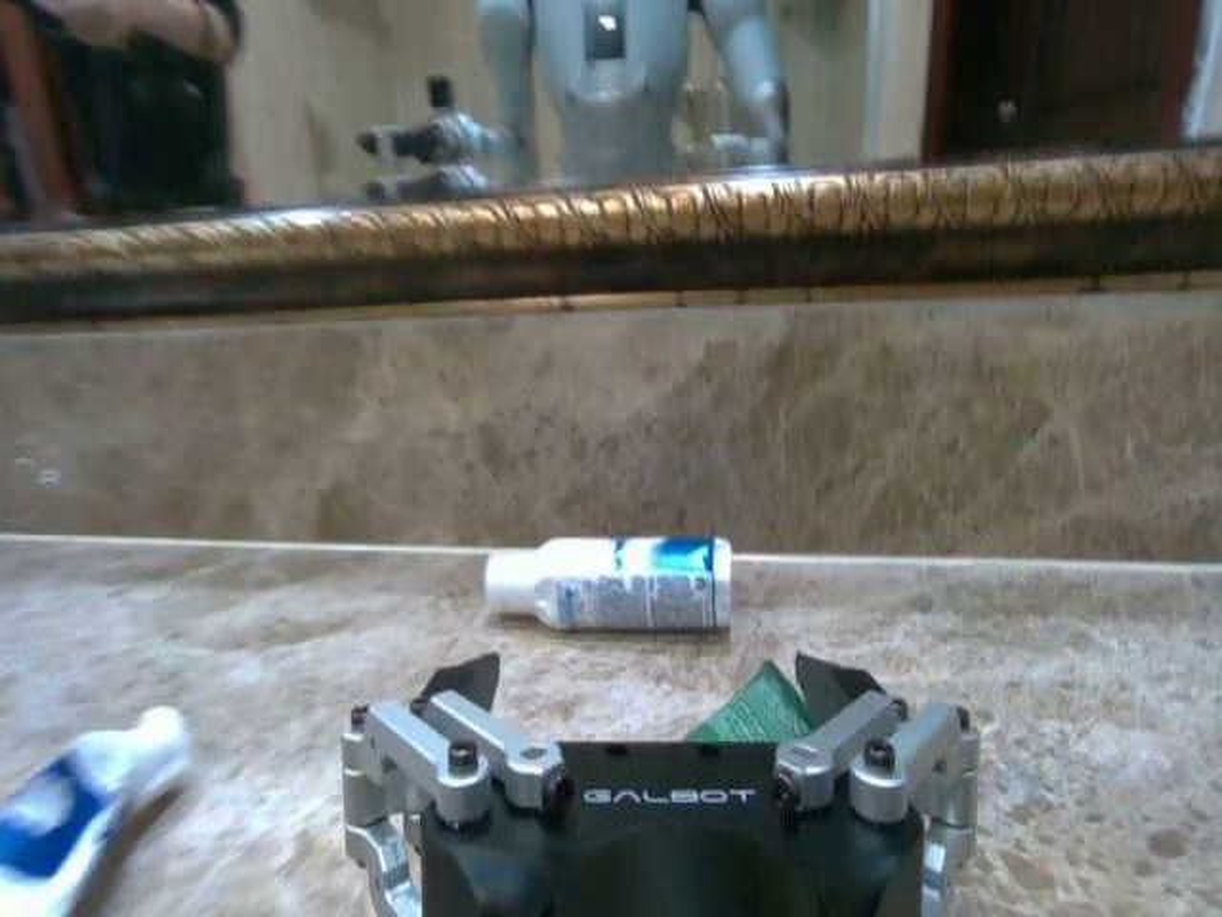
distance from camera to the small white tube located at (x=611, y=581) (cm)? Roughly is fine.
34

